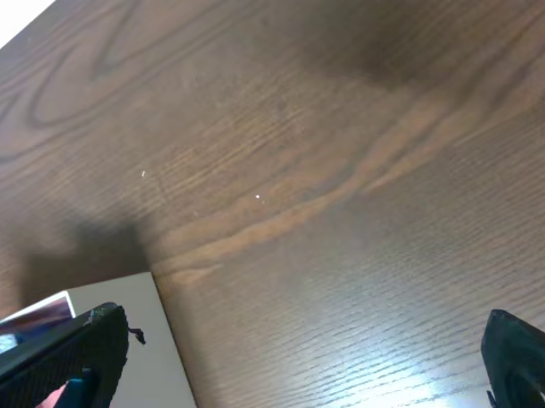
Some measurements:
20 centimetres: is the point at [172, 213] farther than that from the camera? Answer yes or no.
Yes
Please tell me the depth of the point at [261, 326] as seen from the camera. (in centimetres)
Roughly 32.1 centimetres from the viewpoint.
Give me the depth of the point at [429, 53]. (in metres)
It's roughly 0.274 metres from the lens.
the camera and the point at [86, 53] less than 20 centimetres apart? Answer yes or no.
No
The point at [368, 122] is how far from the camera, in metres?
Looks like 0.291 metres.
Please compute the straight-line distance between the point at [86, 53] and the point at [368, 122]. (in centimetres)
Roughly 31.3 centimetres in a straight line.
